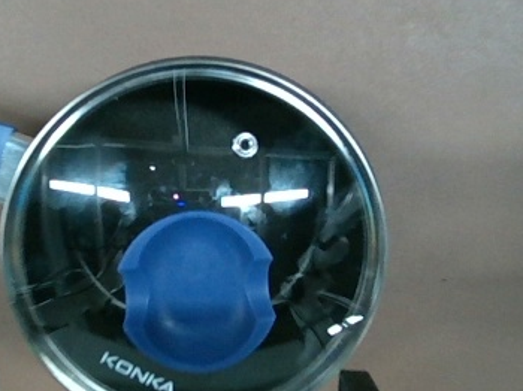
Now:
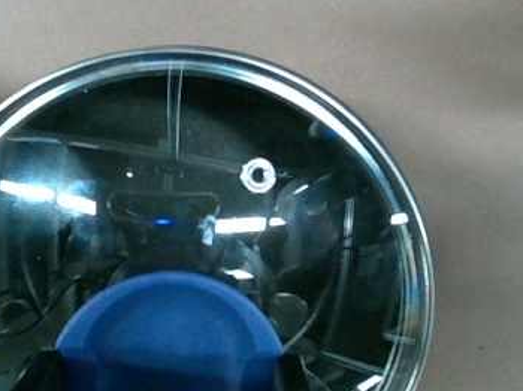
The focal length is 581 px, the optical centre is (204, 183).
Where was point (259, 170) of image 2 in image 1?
[245, 141]
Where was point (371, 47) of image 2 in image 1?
[329, 45]
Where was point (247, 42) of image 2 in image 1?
[230, 51]
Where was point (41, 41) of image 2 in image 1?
[68, 64]
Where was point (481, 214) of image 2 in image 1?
[432, 170]
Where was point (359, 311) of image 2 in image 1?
[328, 245]
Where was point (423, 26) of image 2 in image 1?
[369, 25]
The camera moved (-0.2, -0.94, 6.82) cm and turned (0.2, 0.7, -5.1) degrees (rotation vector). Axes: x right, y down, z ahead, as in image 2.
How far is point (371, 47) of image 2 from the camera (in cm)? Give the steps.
Same point in image 1: (329, 45)
Lens distortion: small
Without the rotation = (329, 45) rotated by (-0.2, -0.7, 5.1) degrees = (333, 59)
Shift in x = 333 - 371 = -38 px
Pixels from centre = 333 - 204 = 129 px
Depth = (focal length · move right - pixels from centre · move ahead) / shift = (581 · (-0.2) - 129 · 6.82) / (-38) = (-116.2 - 879.78) / (-38) = -995.98 / (-38) = 26.2 cm
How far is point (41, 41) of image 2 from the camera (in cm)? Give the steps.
Same point in image 1: (68, 64)
Lens distortion: small
Without the rotation = (68, 64) rotated by (-0.2, -0.7, 5.1) degrees = (72, 54)
Shift in x = 72 - 41 = 31 px
Pixels from centre = 72 - 204 = -132 px
Depth = (focal length · move right - pixels from centre · move ahead) / shift = (581 · (-0.2) - (-132) · 6.82) / 31 = (-116.2 - (-900.24)) / 31 = 784.04 / 31 = 25.3 cm
